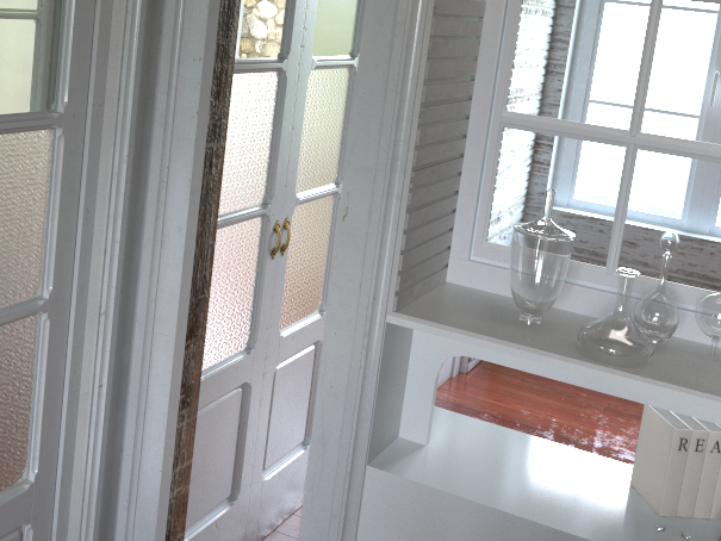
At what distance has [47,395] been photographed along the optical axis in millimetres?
2357

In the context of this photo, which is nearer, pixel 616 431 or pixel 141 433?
pixel 141 433

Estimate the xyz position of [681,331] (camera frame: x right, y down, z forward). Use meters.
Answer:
(0.68, 0.13, 2.37)

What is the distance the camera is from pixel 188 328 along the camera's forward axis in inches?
104

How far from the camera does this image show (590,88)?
236cm

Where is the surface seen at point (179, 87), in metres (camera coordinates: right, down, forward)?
(-0.41, -0.42, 2.36)

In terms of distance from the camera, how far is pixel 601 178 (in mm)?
2392

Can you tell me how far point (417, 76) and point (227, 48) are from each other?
0.59 meters

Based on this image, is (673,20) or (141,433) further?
(141,433)

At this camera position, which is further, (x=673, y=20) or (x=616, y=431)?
(x=616, y=431)

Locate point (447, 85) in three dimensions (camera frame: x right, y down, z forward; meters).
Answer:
(0.19, -0.40, 2.26)

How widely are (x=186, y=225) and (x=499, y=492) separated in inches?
35.4

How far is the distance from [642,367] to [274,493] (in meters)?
1.86

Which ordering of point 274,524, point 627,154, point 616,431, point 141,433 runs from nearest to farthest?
point 627,154 → point 141,433 → point 274,524 → point 616,431

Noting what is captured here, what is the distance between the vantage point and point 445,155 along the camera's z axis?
235 cm

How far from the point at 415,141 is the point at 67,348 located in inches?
36.4

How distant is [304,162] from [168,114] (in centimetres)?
103

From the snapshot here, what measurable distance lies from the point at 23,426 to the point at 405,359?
868 mm

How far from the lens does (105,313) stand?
2.39 meters

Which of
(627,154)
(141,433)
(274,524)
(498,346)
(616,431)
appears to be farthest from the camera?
(616,431)

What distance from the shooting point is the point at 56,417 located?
2.41 m

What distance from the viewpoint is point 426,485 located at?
7.58ft

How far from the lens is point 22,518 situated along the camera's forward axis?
93.7 inches
